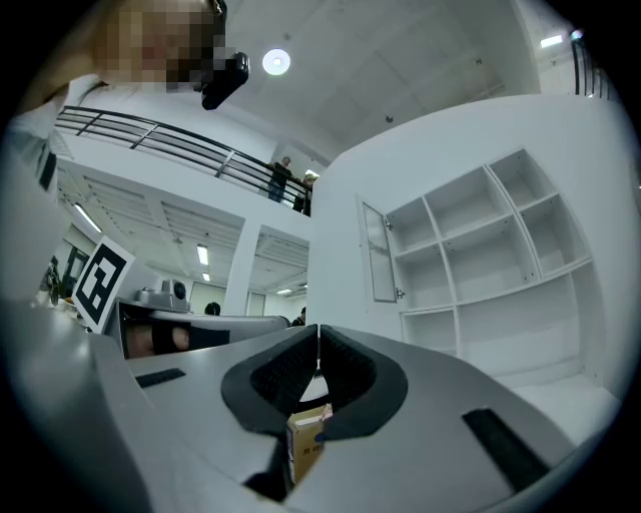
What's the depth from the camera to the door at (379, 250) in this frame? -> Maybe 0.76 m.
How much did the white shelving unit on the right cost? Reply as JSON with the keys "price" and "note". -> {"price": null, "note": "The price can't be told from the photo."}
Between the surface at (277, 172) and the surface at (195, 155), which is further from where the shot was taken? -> It's the surface at (277, 172).
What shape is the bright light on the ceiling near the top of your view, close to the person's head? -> It is round.
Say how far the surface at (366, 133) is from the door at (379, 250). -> approx 3.98 m
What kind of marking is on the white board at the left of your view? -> A black-and-white, blocky square marker pattern
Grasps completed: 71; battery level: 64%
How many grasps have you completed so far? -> 71 grasps
